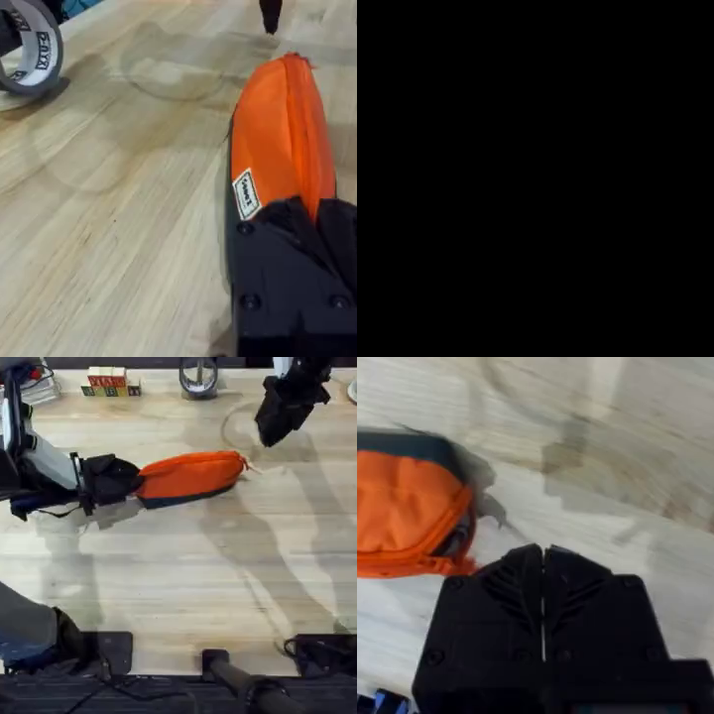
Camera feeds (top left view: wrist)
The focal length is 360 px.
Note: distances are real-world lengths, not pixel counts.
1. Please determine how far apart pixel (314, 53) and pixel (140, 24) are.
My estimate is 10.5 inches.
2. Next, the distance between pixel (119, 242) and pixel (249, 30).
Close to 16.8 inches.
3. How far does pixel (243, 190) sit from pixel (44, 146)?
The distance is about 8.2 inches.
